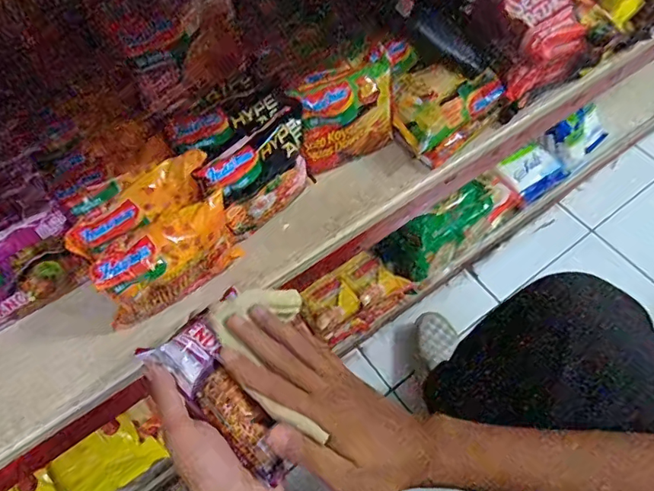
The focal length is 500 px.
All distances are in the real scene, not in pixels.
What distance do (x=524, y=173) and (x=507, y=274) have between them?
0.235m

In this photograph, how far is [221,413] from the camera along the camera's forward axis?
0.360m

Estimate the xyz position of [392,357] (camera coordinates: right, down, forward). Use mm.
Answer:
(128, 219, 981)

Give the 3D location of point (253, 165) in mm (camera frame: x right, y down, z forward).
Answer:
(-72, -78, 484)

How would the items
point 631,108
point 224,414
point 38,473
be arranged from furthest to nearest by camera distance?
1. point 631,108
2. point 38,473
3. point 224,414

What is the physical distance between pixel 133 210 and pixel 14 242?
10.5cm

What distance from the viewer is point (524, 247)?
1.181 meters

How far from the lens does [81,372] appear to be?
459 millimetres

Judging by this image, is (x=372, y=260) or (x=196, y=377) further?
(x=372, y=260)

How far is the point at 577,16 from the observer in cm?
56.2

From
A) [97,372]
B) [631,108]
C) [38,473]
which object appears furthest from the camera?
[631,108]

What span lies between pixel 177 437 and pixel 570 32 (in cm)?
55.7

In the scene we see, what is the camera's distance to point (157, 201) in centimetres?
45.9

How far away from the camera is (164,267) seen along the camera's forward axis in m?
0.428

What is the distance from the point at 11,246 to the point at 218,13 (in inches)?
11.79

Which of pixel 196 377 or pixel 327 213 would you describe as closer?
pixel 196 377

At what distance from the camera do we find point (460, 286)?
3.537 ft

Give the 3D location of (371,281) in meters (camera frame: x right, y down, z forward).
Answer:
(0.078, 0.064, 0.888)

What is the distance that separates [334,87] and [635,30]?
45.1cm

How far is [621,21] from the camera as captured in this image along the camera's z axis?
656 mm

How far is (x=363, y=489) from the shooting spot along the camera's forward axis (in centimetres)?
35.3

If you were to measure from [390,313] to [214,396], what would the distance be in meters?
0.632

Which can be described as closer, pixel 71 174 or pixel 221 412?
pixel 221 412
